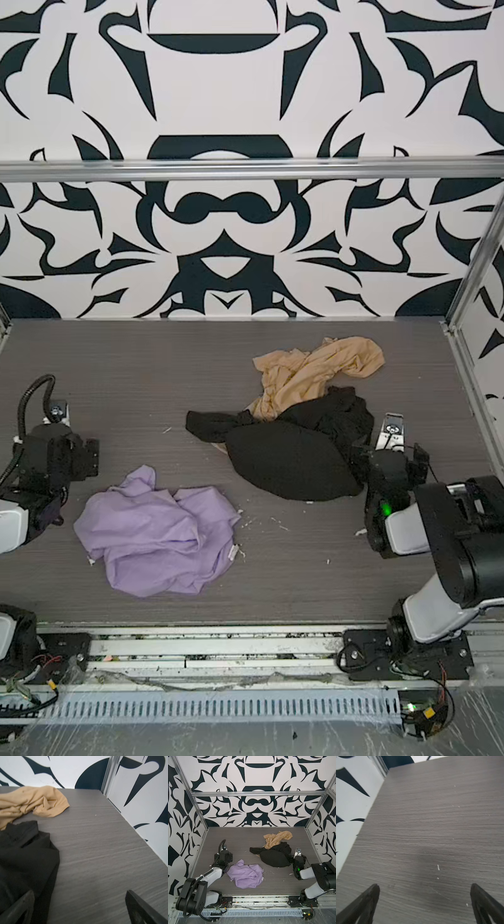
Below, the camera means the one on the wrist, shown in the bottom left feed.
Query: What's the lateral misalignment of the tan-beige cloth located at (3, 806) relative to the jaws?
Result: 15.9cm left
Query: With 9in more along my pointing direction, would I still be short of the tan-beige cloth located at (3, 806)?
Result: no
